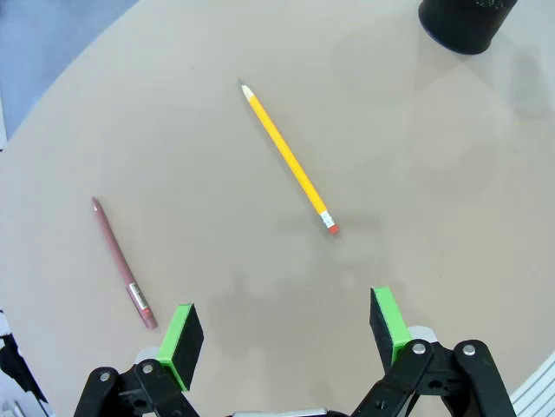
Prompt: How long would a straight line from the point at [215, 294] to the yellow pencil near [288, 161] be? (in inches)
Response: 5.0 inches

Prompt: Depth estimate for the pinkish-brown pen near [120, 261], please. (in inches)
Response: 10.7 inches

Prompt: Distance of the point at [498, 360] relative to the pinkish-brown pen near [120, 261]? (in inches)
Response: 14.3 inches

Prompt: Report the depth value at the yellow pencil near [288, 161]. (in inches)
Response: 10.0 inches

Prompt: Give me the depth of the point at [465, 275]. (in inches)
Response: 8.9 inches

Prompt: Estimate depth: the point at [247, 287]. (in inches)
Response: 10.0 inches

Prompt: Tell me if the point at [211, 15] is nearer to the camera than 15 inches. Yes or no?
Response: yes

